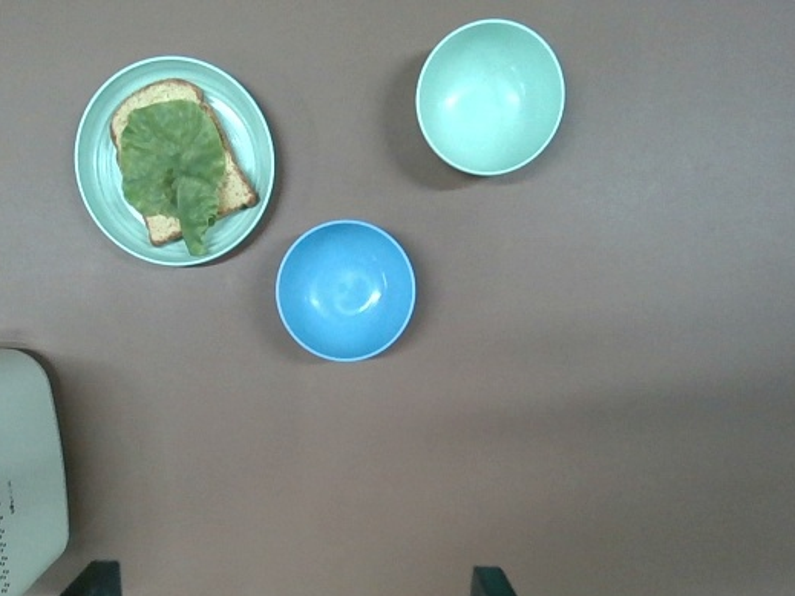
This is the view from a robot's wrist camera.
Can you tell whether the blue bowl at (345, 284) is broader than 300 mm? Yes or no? no
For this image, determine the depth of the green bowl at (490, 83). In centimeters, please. 57.3 cm
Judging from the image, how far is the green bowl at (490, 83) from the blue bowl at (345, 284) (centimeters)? 23.9 cm
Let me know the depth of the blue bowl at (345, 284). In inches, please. 24.0 in
